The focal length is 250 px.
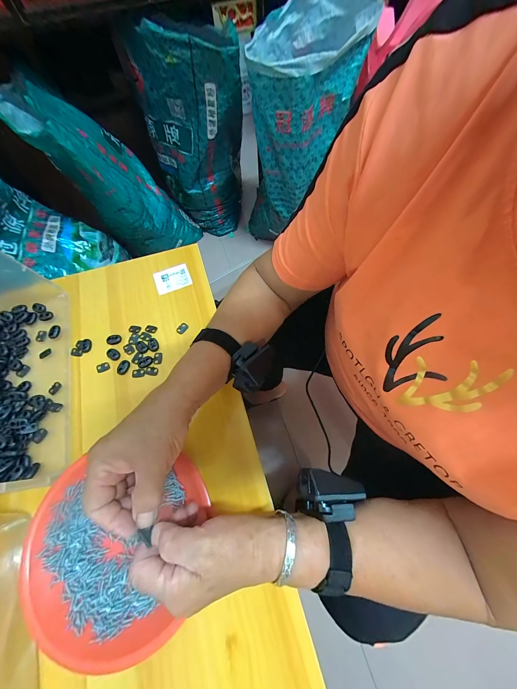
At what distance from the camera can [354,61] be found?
0.595 meters

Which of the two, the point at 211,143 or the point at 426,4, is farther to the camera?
the point at 211,143

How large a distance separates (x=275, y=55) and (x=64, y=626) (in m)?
1.156

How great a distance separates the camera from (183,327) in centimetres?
38.6

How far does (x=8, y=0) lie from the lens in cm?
52.3

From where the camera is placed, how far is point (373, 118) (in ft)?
0.540

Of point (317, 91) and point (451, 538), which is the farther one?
point (317, 91)

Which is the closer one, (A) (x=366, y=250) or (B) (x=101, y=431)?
(A) (x=366, y=250)

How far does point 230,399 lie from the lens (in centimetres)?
33.3

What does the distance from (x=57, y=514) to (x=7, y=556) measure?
69 millimetres

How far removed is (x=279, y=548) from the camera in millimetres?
208

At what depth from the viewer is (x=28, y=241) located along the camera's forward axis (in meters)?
0.737

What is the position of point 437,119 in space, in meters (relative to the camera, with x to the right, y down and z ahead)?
(0.105, -0.132, 0.145)

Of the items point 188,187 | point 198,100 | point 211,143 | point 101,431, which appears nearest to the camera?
point 101,431

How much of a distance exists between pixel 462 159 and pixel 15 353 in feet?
1.796

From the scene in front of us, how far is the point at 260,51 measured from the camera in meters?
0.601

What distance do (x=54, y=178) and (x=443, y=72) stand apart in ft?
3.705

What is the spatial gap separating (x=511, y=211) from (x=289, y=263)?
178 mm

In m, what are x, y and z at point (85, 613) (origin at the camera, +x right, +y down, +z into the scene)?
(-0.174, 0.271, 0.249)

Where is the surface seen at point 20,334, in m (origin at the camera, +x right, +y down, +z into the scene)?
(-0.372, -0.016, 0.386)

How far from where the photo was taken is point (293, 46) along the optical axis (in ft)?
2.245

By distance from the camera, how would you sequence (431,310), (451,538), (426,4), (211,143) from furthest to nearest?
(211,143)
(426,4)
(451,538)
(431,310)

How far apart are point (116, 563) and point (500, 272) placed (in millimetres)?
433
